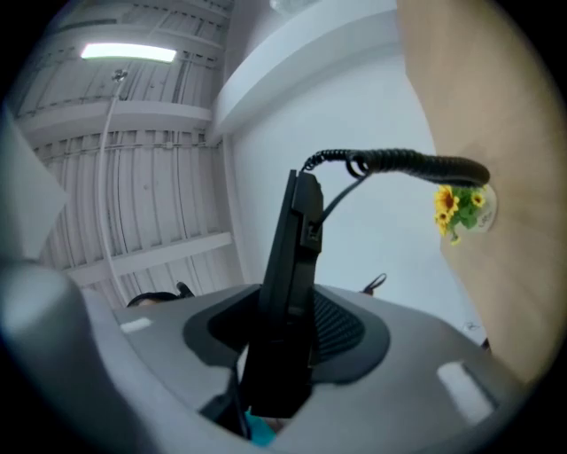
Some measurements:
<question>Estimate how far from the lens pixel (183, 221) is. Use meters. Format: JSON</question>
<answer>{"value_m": 1.42}</answer>
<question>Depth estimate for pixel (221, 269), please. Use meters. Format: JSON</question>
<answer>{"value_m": 1.75}</answer>
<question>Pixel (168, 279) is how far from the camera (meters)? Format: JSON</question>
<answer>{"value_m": 1.24}</answer>
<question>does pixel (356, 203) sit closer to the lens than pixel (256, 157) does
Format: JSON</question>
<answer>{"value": true}</answer>
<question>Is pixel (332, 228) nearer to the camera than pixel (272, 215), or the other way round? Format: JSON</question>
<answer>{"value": "pixel (332, 228)"}</answer>
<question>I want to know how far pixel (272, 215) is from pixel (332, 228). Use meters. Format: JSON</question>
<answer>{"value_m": 0.57}</answer>
